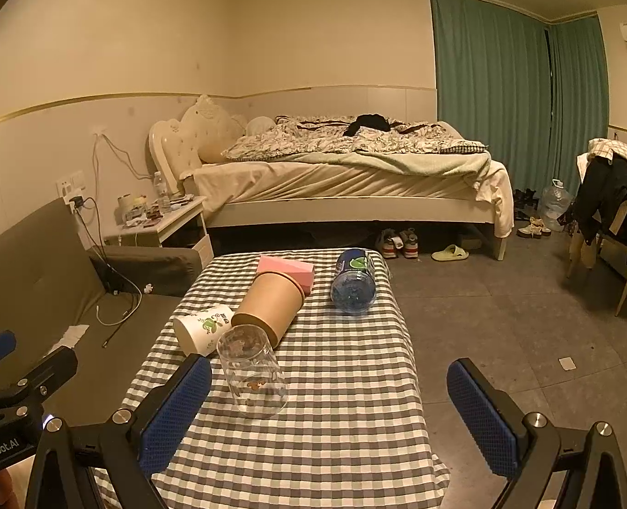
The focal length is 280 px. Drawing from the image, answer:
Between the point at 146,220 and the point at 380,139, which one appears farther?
the point at 380,139

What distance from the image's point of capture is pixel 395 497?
183mm

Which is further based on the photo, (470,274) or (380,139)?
(380,139)

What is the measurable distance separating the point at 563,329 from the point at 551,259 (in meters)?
0.82

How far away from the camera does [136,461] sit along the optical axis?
4.7 cm

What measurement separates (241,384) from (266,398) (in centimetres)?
3.6

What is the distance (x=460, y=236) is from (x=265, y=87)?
2.37m

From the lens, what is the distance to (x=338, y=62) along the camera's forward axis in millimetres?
2386

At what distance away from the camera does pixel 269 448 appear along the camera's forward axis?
24.8cm

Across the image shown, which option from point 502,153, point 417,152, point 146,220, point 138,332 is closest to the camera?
point 138,332

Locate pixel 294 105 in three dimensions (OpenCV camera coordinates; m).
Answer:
(-0.210, -1.540, 2.637)

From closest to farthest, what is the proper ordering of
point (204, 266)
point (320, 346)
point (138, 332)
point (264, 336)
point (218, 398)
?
point (264, 336) < point (218, 398) < point (320, 346) < point (138, 332) < point (204, 266)

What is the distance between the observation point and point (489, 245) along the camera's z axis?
1.64 metres

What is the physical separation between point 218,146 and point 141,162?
55.9 centimetres

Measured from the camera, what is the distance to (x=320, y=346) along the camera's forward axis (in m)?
0.38

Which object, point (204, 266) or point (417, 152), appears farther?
point (204, 266)

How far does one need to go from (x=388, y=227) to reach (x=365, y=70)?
1.82 metres

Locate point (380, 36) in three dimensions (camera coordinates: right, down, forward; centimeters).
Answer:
(62.5, -225.0, 219.5)

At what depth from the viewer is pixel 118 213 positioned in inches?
48.58

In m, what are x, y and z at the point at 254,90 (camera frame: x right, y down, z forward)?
(-0.640, -1.736, 2.586)

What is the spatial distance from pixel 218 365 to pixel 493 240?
176.5 cm

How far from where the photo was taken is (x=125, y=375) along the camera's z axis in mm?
585

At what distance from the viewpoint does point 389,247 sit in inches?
64.45
